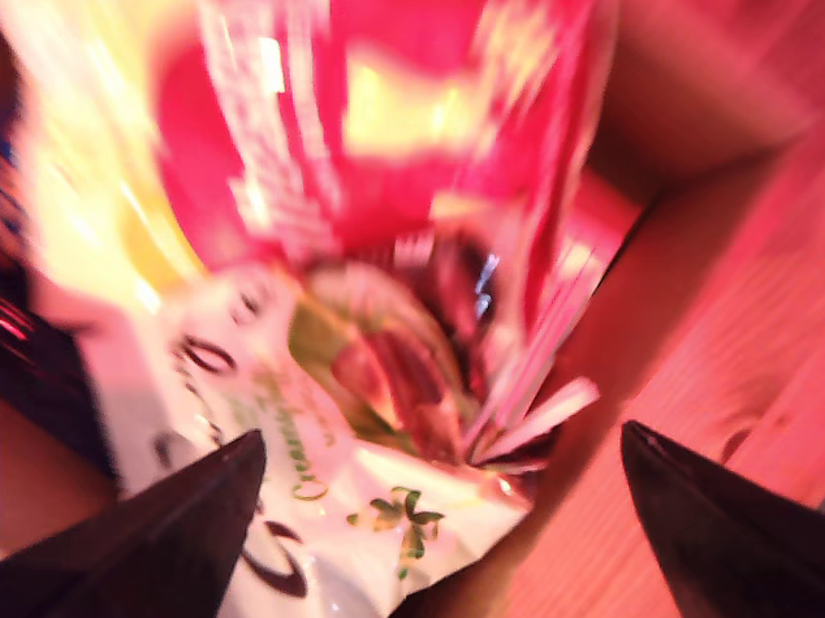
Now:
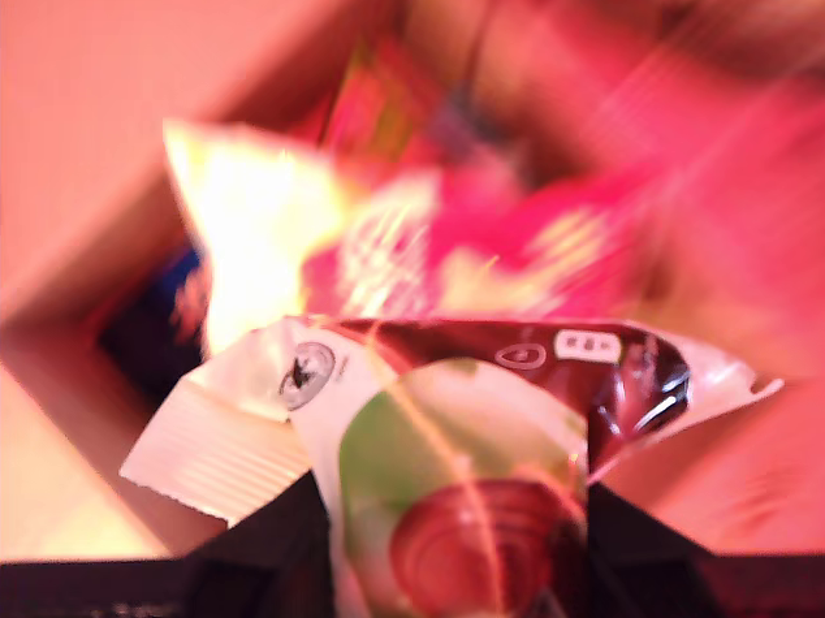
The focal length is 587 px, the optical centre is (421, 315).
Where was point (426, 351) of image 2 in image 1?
moved
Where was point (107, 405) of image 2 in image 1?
out of view
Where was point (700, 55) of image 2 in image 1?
out of view
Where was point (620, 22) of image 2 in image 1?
out of view
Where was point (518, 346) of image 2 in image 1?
moved
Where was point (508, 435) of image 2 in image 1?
moved
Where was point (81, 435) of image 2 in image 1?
out of view
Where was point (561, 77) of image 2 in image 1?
out of view
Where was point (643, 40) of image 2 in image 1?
out of view
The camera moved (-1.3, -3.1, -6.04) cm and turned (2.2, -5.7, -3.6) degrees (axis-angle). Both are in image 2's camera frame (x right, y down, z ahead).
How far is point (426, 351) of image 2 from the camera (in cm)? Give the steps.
In image 1: it moved, so can't triangulate
Depth ~ 9.7 cm
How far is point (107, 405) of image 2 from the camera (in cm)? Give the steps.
In image 1: out of view, so can't triangulate
Depth ~ 23.0 cm
